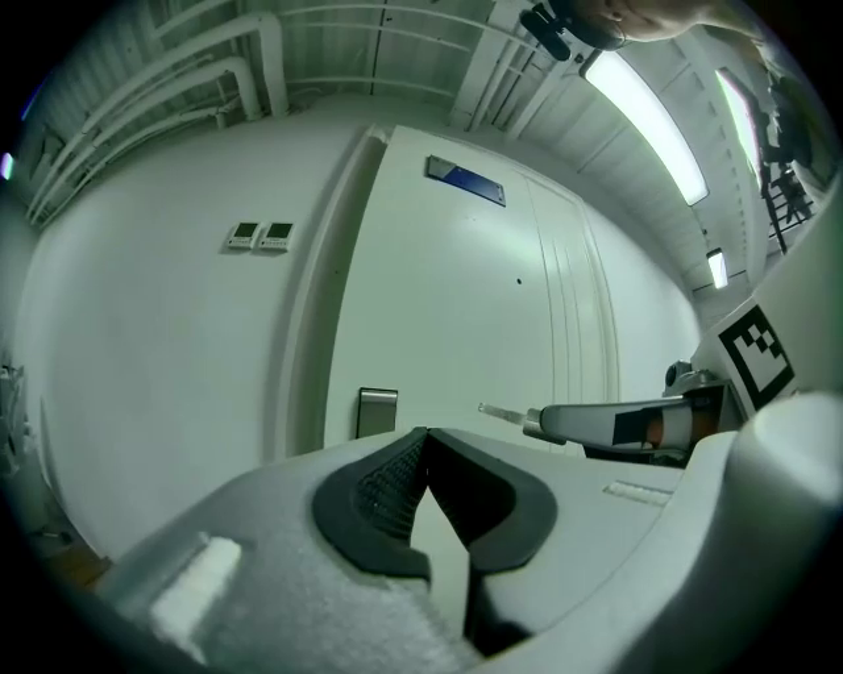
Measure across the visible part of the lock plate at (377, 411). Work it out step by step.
Real size ~ 6.7 cm
Edges: (357, 412), (395, 415)
Apparent size = sqrt((395 - 357)**2 + (415 - 412)**2) = 38 px
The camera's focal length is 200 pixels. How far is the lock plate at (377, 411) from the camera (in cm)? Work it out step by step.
Distance from the camera = focal length * real size / apparent size = 200 * 6.7 / 38 = 35.3 cm
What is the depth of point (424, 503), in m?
0.312
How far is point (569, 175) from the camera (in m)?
0.858
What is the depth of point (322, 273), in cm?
41.1
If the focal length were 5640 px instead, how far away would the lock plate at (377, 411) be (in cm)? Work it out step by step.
Distance from the camera = focal length * real size / apparent size = 5640 * 6.7 / 38 = 994.4 cm
